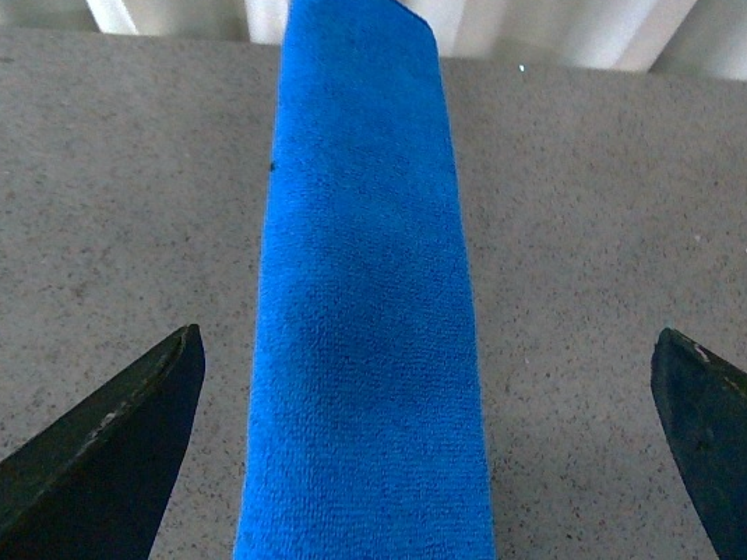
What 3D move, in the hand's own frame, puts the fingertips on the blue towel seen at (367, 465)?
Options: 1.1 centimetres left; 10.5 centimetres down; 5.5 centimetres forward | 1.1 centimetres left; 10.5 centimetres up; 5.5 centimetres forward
1.1 centimetres left; 10.5 centimetres down; 5.5 centimetres forward
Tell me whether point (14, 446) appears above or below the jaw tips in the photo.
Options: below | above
below
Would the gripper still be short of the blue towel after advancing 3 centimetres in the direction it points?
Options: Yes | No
Yes
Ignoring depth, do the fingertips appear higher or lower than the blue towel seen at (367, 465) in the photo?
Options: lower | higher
higher
